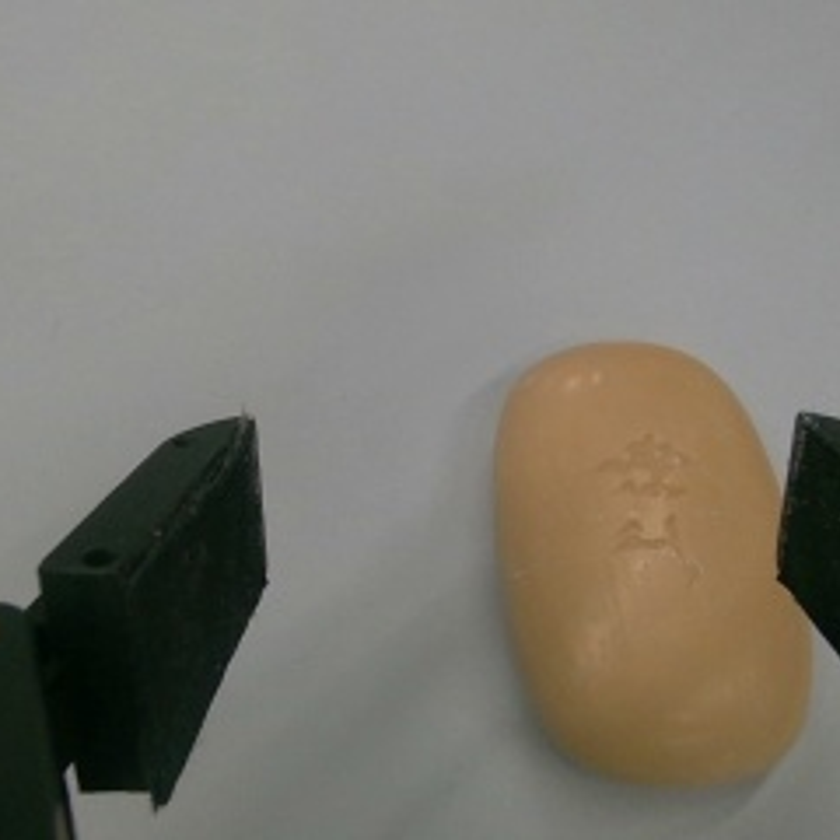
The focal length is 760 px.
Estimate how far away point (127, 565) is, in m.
0.067
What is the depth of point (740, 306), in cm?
19.8
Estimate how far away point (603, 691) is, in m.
0.130
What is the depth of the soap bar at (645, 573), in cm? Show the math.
Real size ≈ 8.7 cm
Endpoints: (595, 343), (692, 784)
Apparent size = sqrt((692 - 595)^2 + (784 - 343)^2) = 452 px
Distance = focal length * real size / apparent size = 760 * 8.7 / 452 = 14.6 cm
